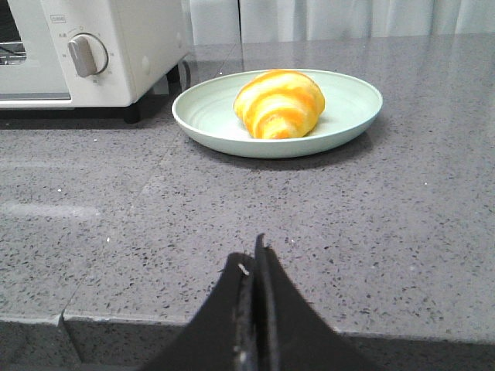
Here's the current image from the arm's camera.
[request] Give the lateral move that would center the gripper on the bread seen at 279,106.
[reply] 2.4 centimetres right or so.
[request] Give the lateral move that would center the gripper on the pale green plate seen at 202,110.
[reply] 5.0 centimetres left or so.
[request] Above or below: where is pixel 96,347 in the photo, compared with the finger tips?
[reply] In the photo, pixel 96,347 is below the finger tips.
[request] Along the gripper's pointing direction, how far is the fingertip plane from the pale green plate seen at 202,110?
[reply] I'd say 29.9 centimetres.
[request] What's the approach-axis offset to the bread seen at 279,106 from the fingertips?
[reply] That'd be 22.0 centimetres.
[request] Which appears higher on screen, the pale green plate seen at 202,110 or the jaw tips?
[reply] The pale green plate seen at 202,110 is higher in the camera image.
